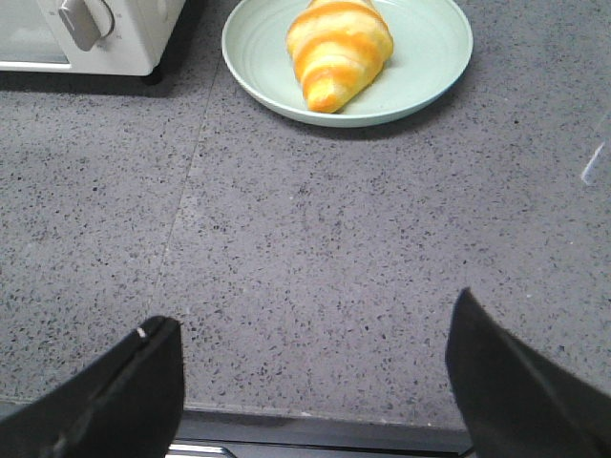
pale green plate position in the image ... column 433, row 47
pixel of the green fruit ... Not in frame.
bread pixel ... column 337, row 49
